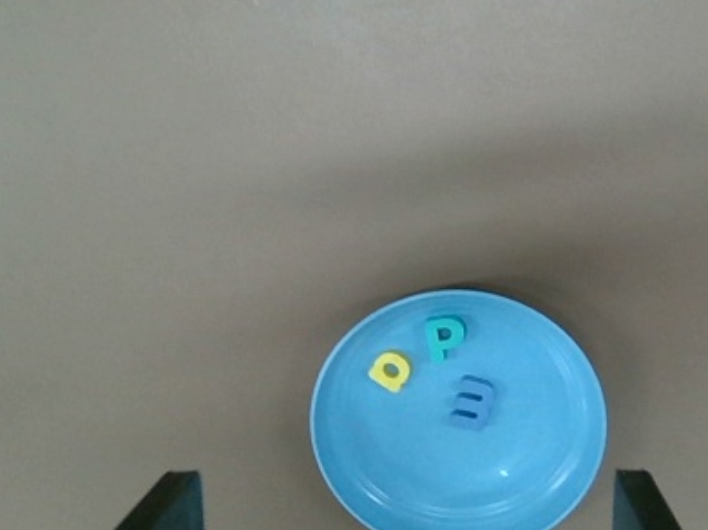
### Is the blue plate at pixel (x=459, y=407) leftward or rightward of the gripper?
Right

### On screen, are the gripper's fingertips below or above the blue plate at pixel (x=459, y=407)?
Below

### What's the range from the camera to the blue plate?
479mm

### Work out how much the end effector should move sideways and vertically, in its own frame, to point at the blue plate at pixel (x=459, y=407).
Right by 13mm; down by 93mm

